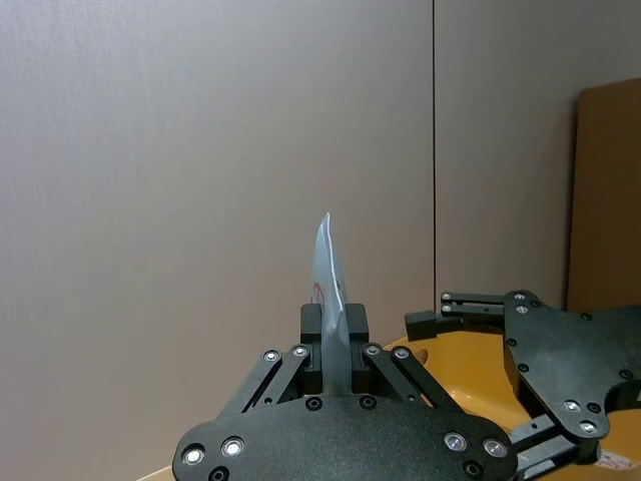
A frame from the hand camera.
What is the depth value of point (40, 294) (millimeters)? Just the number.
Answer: 321
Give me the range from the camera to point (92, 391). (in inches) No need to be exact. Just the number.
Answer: 14
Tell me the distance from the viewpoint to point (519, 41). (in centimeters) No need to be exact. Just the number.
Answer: 67
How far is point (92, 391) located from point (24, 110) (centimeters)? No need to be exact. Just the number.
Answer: 24
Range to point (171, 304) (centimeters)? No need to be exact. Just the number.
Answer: 39
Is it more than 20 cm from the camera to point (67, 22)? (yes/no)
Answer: yes
